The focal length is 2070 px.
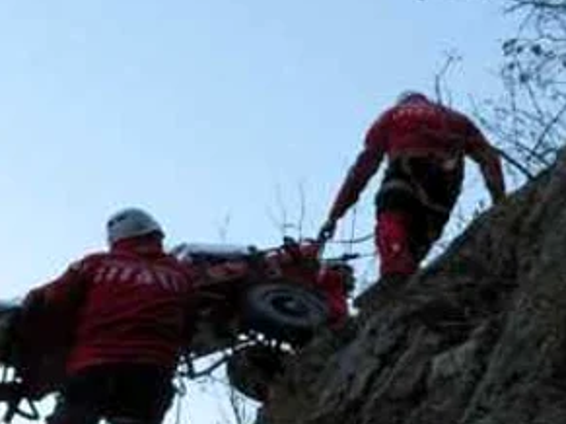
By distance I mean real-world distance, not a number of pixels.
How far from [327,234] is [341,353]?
8.99ft

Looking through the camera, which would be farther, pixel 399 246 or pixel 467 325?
pixel 399 246

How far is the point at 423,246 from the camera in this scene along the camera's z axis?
1095 centimetres

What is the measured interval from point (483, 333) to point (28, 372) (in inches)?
144

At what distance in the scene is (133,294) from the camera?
951cm

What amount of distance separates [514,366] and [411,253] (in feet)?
14.3

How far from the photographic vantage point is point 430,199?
1094 cm

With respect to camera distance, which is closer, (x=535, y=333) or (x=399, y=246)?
(x=535, y=333)

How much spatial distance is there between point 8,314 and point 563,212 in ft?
13.2

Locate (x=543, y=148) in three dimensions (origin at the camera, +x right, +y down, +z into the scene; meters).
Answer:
(1.08, -0.26, 8.59)

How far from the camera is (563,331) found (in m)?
6.00

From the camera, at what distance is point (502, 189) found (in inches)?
389

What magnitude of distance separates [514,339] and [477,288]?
1.30m

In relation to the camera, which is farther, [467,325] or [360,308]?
[360,308]

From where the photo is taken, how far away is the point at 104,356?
9333mm

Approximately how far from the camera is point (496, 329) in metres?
7.04

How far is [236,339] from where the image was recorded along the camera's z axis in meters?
10.4

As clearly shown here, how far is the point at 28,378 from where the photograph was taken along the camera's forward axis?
10.2 meters

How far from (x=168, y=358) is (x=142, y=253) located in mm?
650

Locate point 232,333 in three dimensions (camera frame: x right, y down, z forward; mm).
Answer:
(-253, 609, 10372)

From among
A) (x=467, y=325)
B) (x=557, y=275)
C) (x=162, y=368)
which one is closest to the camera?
(x=557, y=275)

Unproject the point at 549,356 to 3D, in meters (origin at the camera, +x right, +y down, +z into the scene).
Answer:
(0.79, 0.43, 6.08)

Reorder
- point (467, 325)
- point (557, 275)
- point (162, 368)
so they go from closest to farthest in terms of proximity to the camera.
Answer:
point (557, 275), point (467, 325), point (162, 368)
